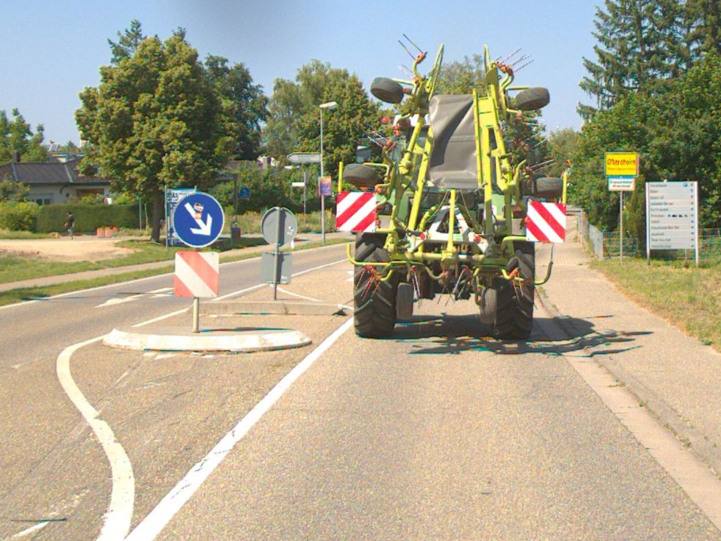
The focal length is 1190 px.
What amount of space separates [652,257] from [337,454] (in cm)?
2912

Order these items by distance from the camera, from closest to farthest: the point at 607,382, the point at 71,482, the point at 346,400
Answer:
the point at 71,482 < the point at 346,400 < the point at 607,382

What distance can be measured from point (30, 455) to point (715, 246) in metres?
31.8

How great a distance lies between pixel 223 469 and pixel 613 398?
13.7 feet

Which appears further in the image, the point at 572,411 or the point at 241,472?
the point at 572,411

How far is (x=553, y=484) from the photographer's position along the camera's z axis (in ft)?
22.8

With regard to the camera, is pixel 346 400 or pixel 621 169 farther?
pixel 621 169

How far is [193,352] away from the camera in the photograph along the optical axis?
531 inches

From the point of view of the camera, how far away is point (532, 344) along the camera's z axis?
14.8 m

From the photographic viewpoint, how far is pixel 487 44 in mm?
13334

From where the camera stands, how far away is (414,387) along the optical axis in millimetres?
10999

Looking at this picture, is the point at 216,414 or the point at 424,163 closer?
the point at 216,414

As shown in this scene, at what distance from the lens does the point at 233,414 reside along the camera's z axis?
31.2 feet

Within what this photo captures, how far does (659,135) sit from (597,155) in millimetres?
2345

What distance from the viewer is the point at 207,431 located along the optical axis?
8797 millimetres

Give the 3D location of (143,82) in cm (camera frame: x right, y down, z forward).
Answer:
(-1069, -888, 5952)

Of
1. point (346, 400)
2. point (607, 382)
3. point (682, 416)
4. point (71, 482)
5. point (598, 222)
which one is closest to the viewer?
point (71, 482)

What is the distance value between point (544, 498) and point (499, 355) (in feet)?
22.8

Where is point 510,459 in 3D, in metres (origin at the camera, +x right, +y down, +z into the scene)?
(0.98, 1.18, 7.75)

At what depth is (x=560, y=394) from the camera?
10.7 meters

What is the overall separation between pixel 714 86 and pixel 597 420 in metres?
31.1

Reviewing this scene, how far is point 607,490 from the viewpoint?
6903 mm

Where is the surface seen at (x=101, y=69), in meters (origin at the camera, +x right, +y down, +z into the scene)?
(-12.41, -9.25, 58.07)
